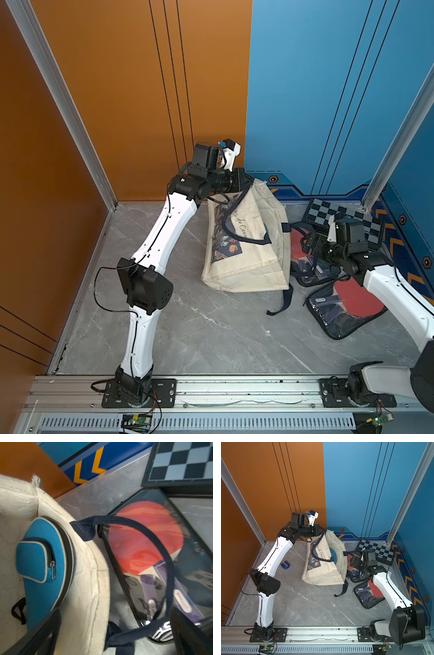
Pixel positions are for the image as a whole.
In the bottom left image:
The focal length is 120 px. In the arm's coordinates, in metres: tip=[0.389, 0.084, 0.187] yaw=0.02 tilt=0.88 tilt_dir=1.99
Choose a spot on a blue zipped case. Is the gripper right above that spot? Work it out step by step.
Blue zipped case: at (44, 560)
Going straight down, the gripper lands at: (149, 600)
Offset right in the image ≈ -0.175 m
Offset up in the image ≈ 0.066 m
Image right, in the arm's axes = (cos(yaw), sin(yaw)) = (cos(0.02), sin(0.02)) = (1.000, 0.020)
Image up, in the arm's axes = (-sin(yaw), cos(yaw)) = (-0.020, 1.000)
Move = offset right × image right + offset up × image up = -0.175 × (1.000, 0.020) + 0.066 × (-0.020, 1.000) = (-0.176, 0.062) m
New position = tip + move = (0.389, 0.084) + (-0.176, 0.062) = (0.213, 0.146) m
Distance to move = √((-0.176)² + 0.062²) = 0.187 m
Lined up (within 0.02 m)? 0.187 ≥ 0.02, so no
